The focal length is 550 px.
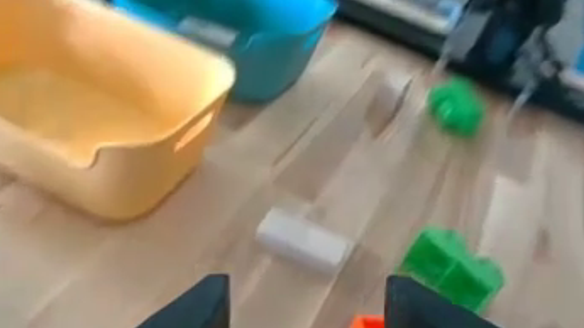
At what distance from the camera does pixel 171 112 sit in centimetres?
44.1

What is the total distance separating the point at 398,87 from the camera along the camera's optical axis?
1.992ft

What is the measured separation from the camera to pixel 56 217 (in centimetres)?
34.9

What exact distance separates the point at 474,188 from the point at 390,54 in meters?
0.256

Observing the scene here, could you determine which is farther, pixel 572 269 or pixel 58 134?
pixel 572 269

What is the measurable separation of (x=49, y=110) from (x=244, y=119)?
166 millimetres

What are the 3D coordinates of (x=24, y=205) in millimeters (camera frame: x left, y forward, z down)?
(175, 350, 27)

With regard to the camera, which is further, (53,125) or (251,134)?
(251,134)

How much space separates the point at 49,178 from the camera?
1.114 ft

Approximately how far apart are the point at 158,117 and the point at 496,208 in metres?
0.305

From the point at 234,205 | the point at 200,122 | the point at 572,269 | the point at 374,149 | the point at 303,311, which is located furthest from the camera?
the point at 374,149

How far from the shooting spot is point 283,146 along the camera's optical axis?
19.09 inches

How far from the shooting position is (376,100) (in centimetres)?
59.9

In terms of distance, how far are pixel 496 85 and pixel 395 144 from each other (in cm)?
23.5

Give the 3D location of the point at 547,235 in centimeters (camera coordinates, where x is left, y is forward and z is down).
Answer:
(-22.1, 48.0, 6.3)

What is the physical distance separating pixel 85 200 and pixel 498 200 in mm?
358

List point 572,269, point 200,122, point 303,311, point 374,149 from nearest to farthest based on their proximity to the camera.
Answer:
point 303,311 < point 200,122 < point 572,269 < point 374,149

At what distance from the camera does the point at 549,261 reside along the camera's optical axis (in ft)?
1.480

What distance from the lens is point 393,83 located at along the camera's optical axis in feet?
2.061

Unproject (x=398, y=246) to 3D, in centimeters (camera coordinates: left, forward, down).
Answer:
(-8.1, 41.8, 6.3)

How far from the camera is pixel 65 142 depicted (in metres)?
0.406

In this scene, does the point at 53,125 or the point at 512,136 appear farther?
the point at 512,136

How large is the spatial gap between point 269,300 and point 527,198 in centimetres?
29.8
